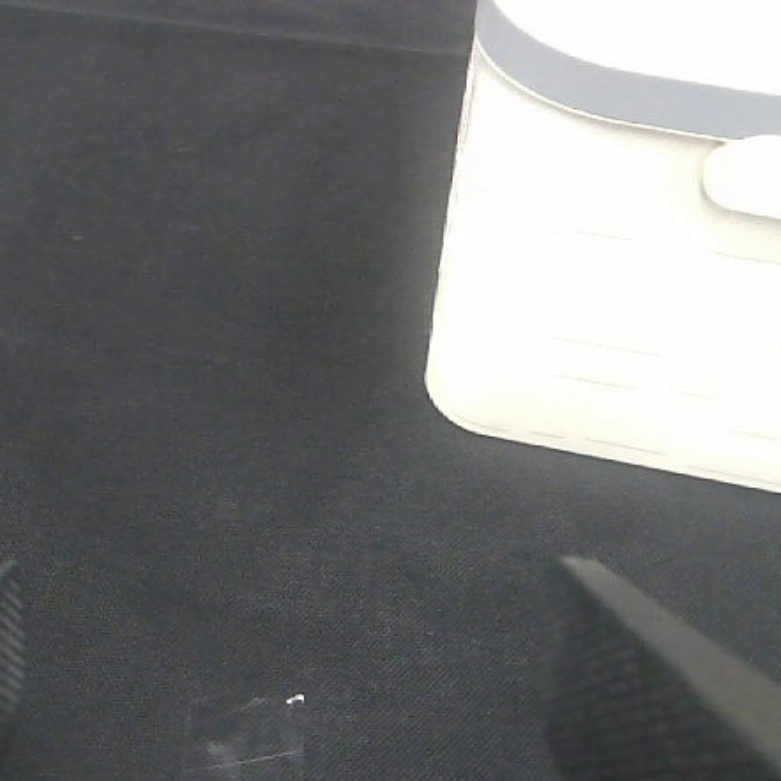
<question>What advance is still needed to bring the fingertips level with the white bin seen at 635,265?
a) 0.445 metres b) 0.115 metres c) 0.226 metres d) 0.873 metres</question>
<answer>c</answer>
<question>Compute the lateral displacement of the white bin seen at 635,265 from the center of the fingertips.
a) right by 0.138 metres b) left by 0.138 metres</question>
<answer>a</answer>
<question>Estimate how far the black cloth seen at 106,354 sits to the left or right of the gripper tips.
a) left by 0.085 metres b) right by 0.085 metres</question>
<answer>a</answer>
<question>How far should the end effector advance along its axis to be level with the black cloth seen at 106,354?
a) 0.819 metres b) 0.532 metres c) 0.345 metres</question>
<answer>c</answer>
